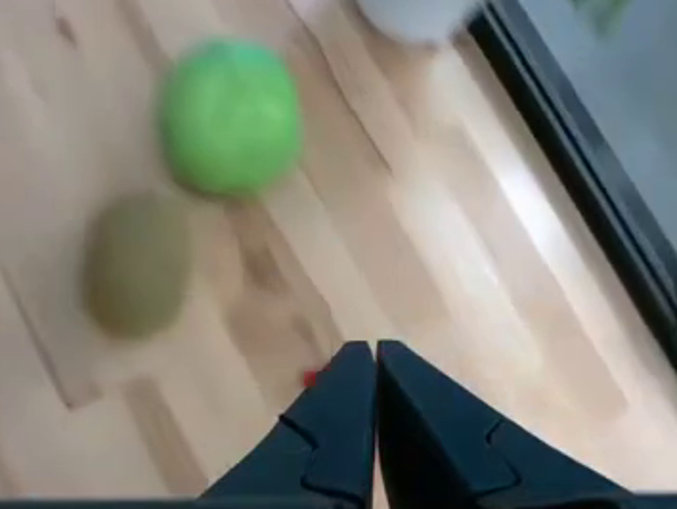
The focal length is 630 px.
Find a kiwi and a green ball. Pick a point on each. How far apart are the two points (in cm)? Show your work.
Kiwi: at (136, 253), depth: about 28.5 cm
Green ball: at (230, 106), depth: about 29.7 cm
Gap in the image plane: about 8.2 cm
Depth gap = 29.7 - 28.5 = 1.2 cm
Distance = sqrt(gap in the image plane^2 + depth gap^2) = sqrt(8.2^2 + 1.2^2) = 8.3 cm
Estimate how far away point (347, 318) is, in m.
0.362
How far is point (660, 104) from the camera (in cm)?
191.1
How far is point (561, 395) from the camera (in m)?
0.398
